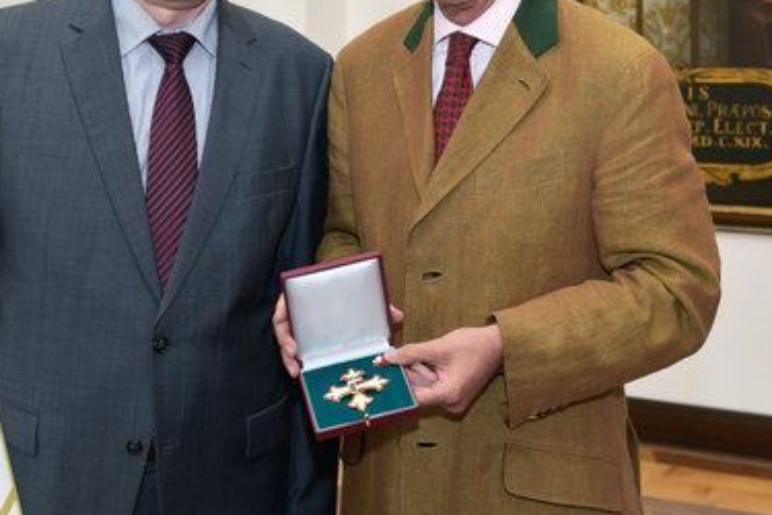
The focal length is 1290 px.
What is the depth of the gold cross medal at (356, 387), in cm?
192.8
